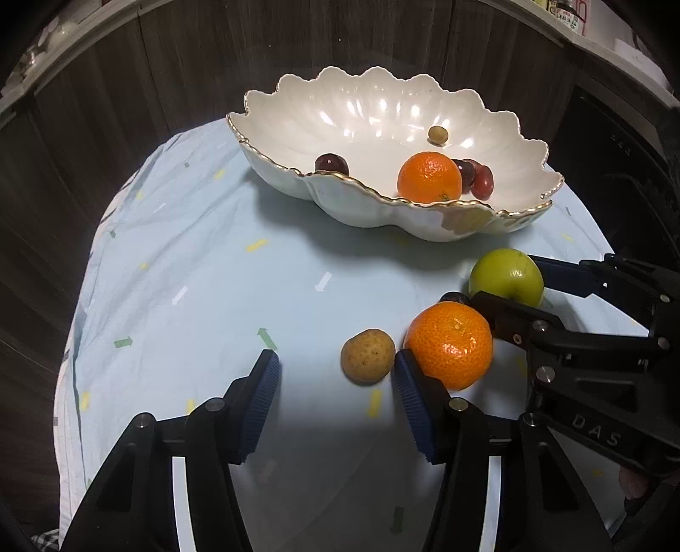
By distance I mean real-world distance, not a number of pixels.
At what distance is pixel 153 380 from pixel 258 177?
0.181 m

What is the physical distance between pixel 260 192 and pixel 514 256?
0.622ft

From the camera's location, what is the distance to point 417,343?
0.374ft

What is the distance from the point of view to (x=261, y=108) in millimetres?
193

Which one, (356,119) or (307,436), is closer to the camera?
(307,436)

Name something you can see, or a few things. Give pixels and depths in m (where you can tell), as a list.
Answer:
- small tan fruit [368,356]: 0.114 m
- white scalloped bowl [272,140]: 0.197 m
- green apple [505,278]: 0.117 m
- dark fruit [454,297]
- pale blue cloth [204,289]: 0.152 m

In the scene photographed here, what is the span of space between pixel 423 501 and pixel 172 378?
14.9 cm

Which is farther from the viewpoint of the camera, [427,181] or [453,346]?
[427,181]

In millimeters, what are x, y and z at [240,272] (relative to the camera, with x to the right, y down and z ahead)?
(-62, -10, 160)

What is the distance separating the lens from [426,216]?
11.9 centimetres

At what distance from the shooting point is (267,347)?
0.136m

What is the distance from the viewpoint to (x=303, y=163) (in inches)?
8.44

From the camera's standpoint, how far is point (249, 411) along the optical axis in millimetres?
79

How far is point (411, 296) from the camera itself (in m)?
0.154

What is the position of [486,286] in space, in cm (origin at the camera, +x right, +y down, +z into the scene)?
(8.1, -0.1, 12.4)

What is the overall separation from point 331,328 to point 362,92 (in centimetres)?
28.5

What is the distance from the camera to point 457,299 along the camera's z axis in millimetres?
139

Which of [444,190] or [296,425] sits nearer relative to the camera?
[296,425]
